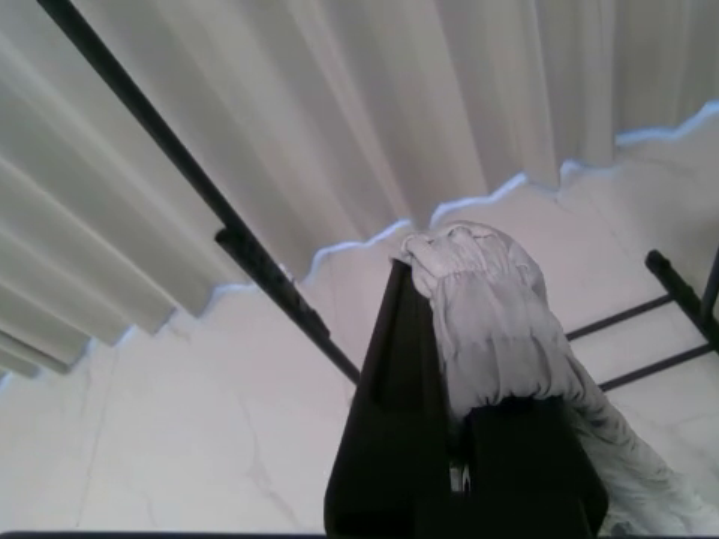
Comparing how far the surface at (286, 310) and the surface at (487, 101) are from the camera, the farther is the surface at (487, 101).
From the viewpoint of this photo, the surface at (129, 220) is 1.41 metres away.
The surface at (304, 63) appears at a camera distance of 1.13 metres.
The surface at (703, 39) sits 1.17 metres from the camera.
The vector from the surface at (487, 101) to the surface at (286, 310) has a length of 0.85 metres.
